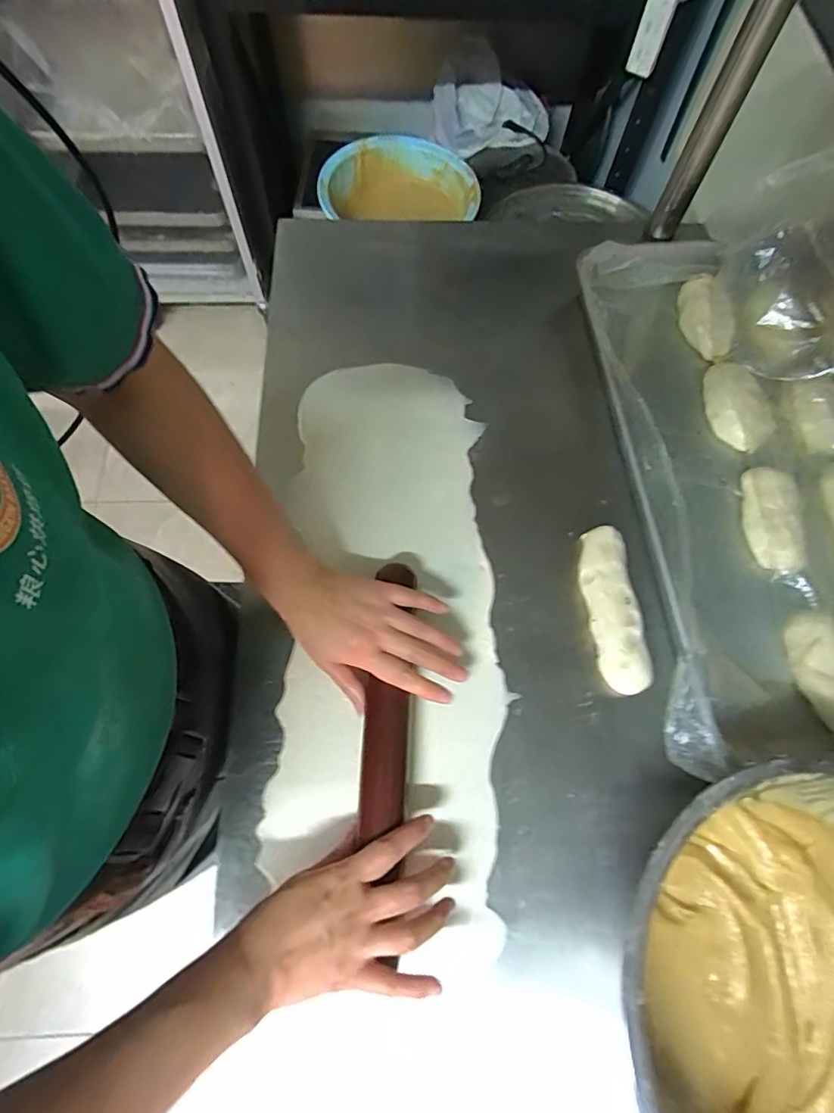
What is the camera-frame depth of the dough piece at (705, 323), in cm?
60.7
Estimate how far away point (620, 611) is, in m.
0.476
